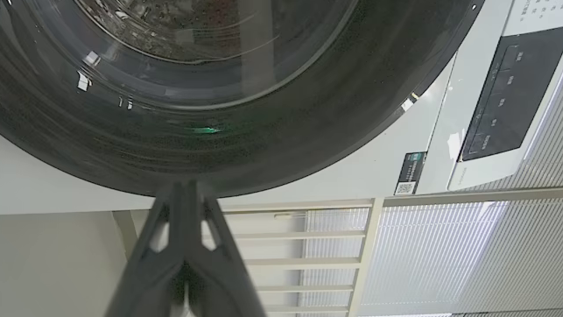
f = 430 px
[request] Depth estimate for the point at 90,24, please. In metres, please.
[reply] 0.375 m
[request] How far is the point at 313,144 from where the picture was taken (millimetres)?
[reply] 420 mm
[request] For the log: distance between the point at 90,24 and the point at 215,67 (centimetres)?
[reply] 12.9 cm
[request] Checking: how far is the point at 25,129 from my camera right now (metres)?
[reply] 0.371 m
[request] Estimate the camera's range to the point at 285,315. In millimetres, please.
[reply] 2266 mm
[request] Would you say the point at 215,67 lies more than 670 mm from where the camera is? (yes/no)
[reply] No
